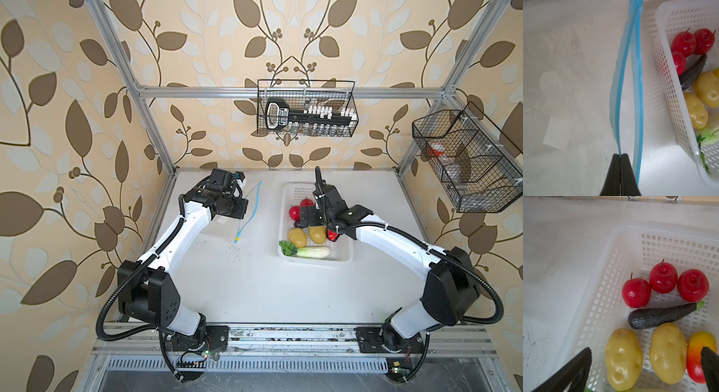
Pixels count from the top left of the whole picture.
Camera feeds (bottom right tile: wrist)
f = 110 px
Compute the depth of the surface at (x=694, y=380) in camera coordinates. Give it in inches. Round it. Just the number.
Answer:
6
what is distance of the red-yellow fruit at (x=694, y=359) to the camera
Give it in inches. Round it. Just the number.
Answer:
6
Which has the larger depth value, the surface at (x=631, y=378) or the surface at (x=557, y=268)?
Answer:
surface at (x=557, y=268)
checking depth order, the matte eggplant at (x=660, y=315) or the surface at (x=672, y=372) nearer the camera?
Answer:
surface at (x=672, y=372)
Estimate the real-world distance between the red-yellow fruit at (x=694, y=359) and the surface at (x=654, y=290). Give it in inches. Round it. Just the number.
Answer:
5
Please tell me whether the perforated plastic basket at (x=604, y=290) or the surface at (x=545, y=256) is farther from the camera.
Answer:
surface at (x=545, y=256)
For the log: distance between the perforated plastic basket at (x=604, y=290) and the matte eggplant at (x=660, y=315) (inches)? Round it. Just the number.
Answer:
4
Distance, the surface at (x=694, y=380) to the surface at (x=557, y=268) (inches)? Round it. Just the number.
Answer:
16
